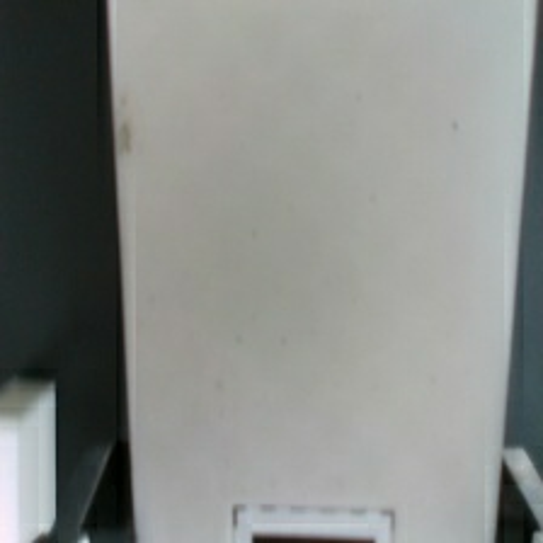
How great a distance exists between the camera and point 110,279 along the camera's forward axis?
18.7 cm

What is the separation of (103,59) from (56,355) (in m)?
0.084

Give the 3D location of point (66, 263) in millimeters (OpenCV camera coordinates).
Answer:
(-101, -1, 186)

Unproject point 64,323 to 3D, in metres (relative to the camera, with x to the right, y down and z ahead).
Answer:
(-0.103, 0.016, 0.188)

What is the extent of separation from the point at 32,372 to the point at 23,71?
81 millimetres

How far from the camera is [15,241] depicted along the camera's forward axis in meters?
0.183

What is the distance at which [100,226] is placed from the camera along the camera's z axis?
0.607ft

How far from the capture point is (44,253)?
18.5 cm

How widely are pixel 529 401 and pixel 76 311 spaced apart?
0.230 metres

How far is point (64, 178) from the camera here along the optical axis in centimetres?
18.2

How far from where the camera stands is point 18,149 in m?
0.180

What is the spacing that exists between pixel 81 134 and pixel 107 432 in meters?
0.083

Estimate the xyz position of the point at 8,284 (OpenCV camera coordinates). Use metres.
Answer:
(-0.128, 0.005, 0.185)

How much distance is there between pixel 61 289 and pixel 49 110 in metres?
0.048

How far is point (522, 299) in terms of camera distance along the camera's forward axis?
19.3 centimetres

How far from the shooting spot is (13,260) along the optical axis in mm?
184

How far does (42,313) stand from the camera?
0.187m

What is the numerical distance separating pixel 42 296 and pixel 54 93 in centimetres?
5.5
